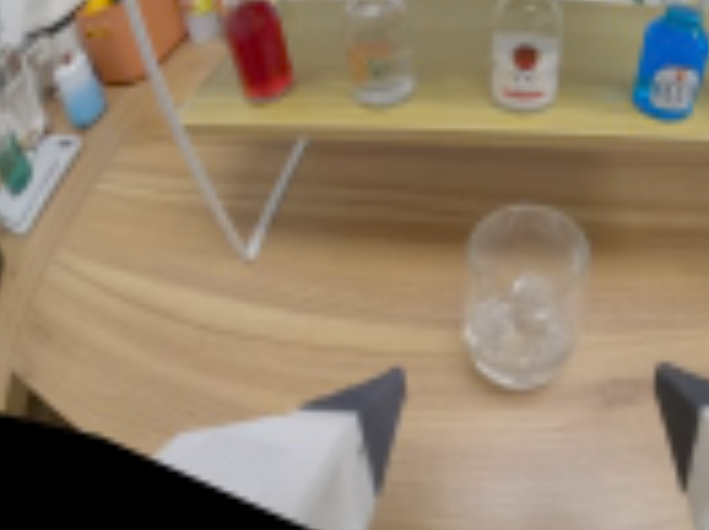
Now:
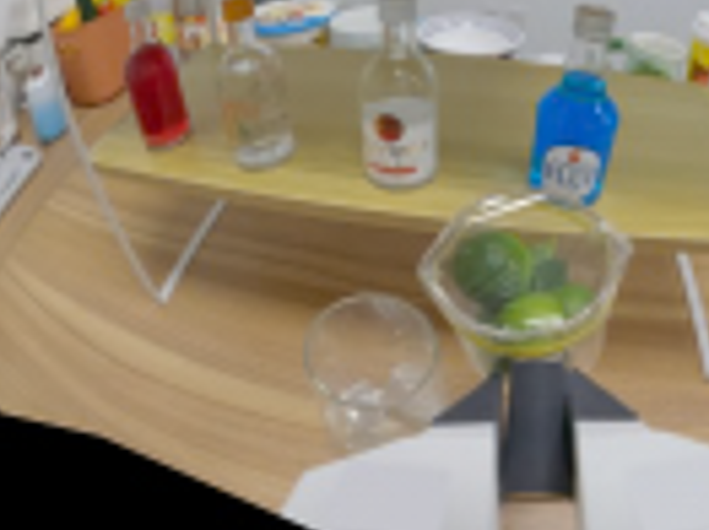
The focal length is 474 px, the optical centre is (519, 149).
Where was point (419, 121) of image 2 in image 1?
[550, 50]
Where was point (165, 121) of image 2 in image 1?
[270, 73]
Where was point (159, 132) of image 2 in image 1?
[265, 84]
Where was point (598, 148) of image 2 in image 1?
[696, 69]
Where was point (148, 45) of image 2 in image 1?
[248, 1]
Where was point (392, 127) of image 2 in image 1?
[528, 56]
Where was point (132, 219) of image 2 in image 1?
[200, 184]
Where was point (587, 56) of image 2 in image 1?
out of view
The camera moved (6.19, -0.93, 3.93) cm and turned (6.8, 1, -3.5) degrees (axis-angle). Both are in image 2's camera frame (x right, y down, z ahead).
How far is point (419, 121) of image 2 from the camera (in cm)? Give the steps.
In image 1: (550, 50)
Lens distortion: small
Without the rotation = (550, 50) rotated by (-6.8, -1, 3.5) degrees = (545, 109)
Parallax in x = 545 - 419 = 126 px
Pixels from centre = 545 - 519 = 26 px
Depth = (focal length × move right - pixels from centre × move ahead) / parallax = (474 × 6.19 - 26 × 3.93) / 126 = (2934.06 - 102.18) / 126 = 2831.88 / 126 = 22.5 cm
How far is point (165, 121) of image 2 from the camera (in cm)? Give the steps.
In image 1: (270, 73)
Lens distortion: too large to triangulate
Estimated depth ≈ 23.6 cm
